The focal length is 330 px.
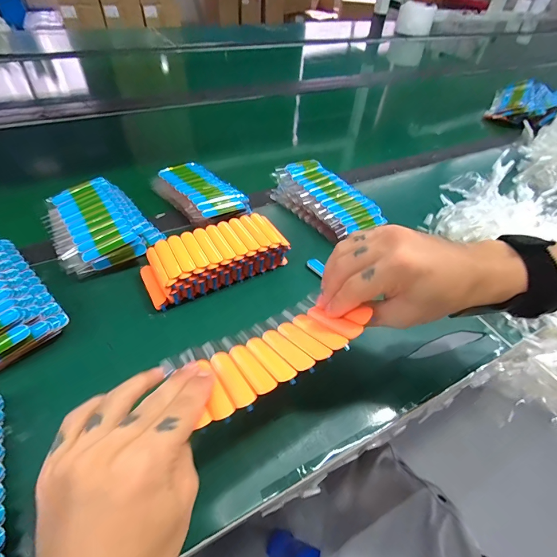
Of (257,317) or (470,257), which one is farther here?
(257,317)

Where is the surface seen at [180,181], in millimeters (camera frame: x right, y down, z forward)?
(-151, -150, 502)

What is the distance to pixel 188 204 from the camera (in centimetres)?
45.7

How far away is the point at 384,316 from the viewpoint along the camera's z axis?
24.9 cm

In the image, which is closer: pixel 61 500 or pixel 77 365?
pixel 61 500

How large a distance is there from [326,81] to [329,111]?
97.1 cm

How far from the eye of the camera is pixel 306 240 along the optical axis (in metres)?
0.454

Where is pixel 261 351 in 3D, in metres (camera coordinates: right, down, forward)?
(-0.013, 0.058, 0.257)

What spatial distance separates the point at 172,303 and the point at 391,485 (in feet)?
1.552

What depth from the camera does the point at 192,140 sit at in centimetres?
198.2

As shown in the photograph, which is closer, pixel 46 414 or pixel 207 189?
pixel 46 414

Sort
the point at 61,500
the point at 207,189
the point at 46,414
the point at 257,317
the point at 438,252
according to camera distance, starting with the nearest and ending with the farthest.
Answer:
the point at 61,500
the point at 438,252
the point at 46,414
the point at 257,317
the point at 207,189

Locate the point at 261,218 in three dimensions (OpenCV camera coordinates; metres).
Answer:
(-0.023, -0.079, 0.424)

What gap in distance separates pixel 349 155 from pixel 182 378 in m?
2.145

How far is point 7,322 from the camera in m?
0.297

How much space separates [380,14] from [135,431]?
6.391 ft

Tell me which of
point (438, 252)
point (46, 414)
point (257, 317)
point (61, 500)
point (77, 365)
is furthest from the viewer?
point (257, 317)

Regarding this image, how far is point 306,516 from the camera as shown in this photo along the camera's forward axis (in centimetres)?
83.5

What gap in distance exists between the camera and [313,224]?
1.557 feet

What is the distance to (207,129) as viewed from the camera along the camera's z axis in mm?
1868

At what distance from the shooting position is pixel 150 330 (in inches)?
14.00

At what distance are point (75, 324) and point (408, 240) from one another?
13.25 inches

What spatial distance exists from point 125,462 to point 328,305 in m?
0.172
